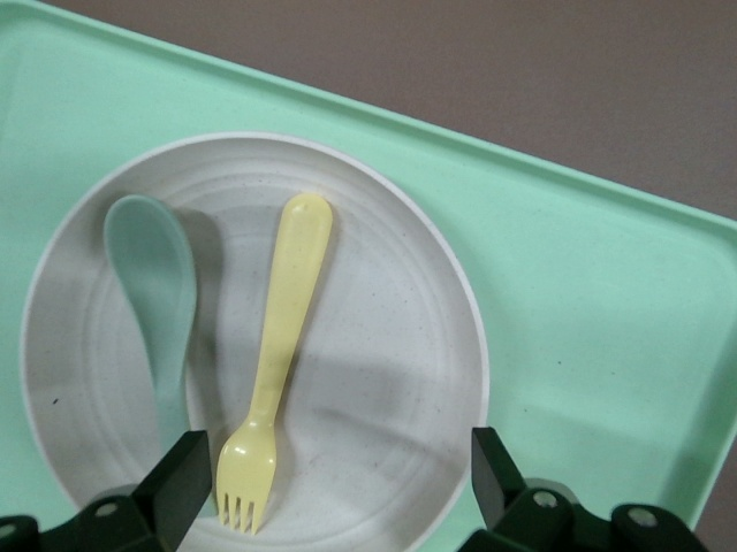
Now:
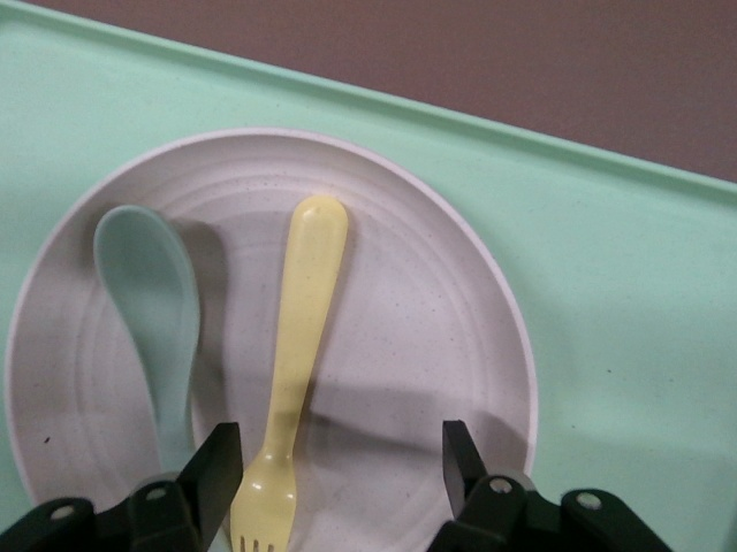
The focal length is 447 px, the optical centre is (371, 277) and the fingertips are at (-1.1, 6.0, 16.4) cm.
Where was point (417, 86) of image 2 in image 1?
[400, 100]
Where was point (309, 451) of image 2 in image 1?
[289, 421]
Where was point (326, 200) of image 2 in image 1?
[314, 198]
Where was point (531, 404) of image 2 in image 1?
[483, 387]
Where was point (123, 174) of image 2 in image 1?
[132, 167]
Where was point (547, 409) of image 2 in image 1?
[502, 394]
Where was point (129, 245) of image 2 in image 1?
[135, 231]
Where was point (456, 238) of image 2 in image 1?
[426, 238]
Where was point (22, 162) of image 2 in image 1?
[40, 150]
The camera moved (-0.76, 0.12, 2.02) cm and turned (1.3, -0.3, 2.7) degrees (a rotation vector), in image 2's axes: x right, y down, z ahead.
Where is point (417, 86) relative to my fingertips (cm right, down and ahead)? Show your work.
In image 1: (400, 100)
Lens distortion: small
Corrected for the turn = (400, 100) rotated by (-1.3, 0.3, -2.7) degrees = (394, 110)
Shift in y = 110 - 86 = 24 px
Pixels from centre = 110 - 277 = -167 px
Depth = (focal length · move down - pixels from centre · move ahead) / shift = (447 · 0.12 - (-167) · 2.02) / 24 = (53.64 - (-337.34)) / 24 = 390.98 / 24 = 16.3 cm
Right of the camera = (x - centre x) · depth / focal length = (417 - 371) · 16.3 / 447 = 1.7 cm
Down from the camera = (y - centre y) · depth / focal length = (86 - 277) · 16.3 / 447 = -7.0 cm
Offset = (right, down, depth) - fingertips = (1.7, -7.0, 16.3) - (-1.1, 6.0, 16.4) = (2.8, -13.0, -0.1) cm
Between the fingers? no
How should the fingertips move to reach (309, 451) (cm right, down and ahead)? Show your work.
In image 1: (289, 421)
Lens distortion: small
Corrected for the turn = (289, 421) rotated by (-1.3, 0.3, -2.7) degrees = (298, 436)
Shift in y = 436 - 451 = -15 px
Pixels from centre = 436 - 277 = 159 px
Depth = (focal length · move down - pixels from centre · move ahead) / shift = (447 · 0.12 - 159 · 2.02) / (-15) = (53.64 - 321.18) / (-15) = -267.54 / (-15) = 17.8 cm
Right of the camera = (x - centre x) · depth / focal length = (309 - 371) · 17.8 / 447 = -2.5 cm
Down from the camera = (y - centre y) · depth / focal length = (451 - 277) · 17.8 / 447 = 6.9 cm
Offset = (right, down, depth) - fingertips = (-2.5, 6.9, 17.8) - (-1.1, 6.0, 16.4) = (-1.4, 0.9, 1.4) cm
Between the fingers? maybe
